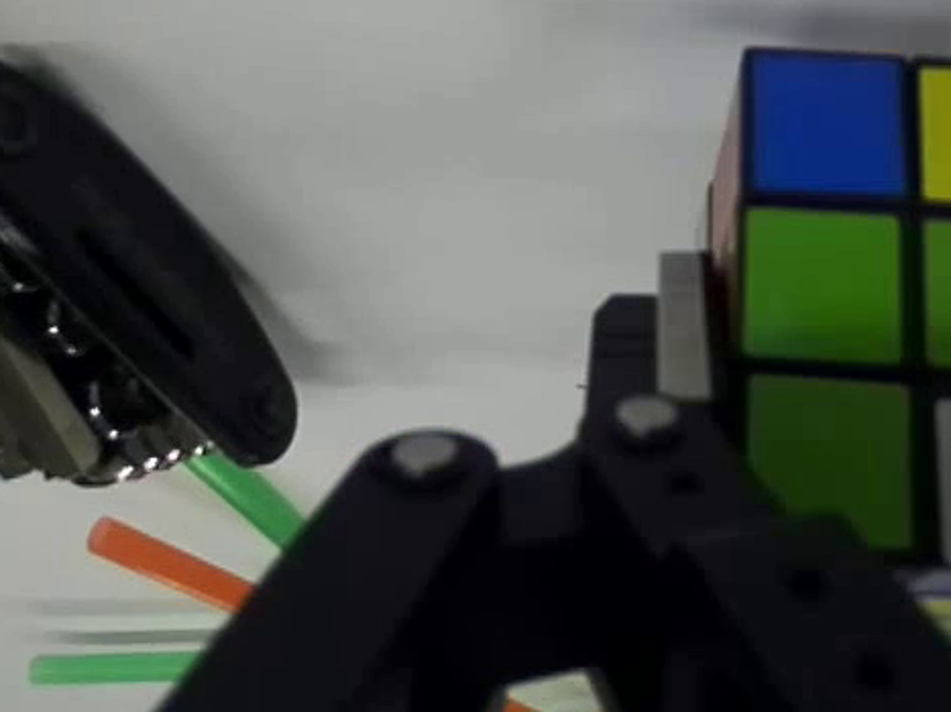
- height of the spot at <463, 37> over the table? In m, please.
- About 0.000 m.
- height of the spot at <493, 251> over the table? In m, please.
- About 0.000 m.
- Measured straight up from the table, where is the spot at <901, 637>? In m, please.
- About 0.103 m.
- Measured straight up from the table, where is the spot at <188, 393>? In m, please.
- About 0.027 m.
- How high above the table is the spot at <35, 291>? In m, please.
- About 0.023 m.
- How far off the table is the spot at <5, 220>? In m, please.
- About 0.024 m.
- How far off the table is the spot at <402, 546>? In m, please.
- About 0.092 m.
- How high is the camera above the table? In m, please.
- About 0.138 m.
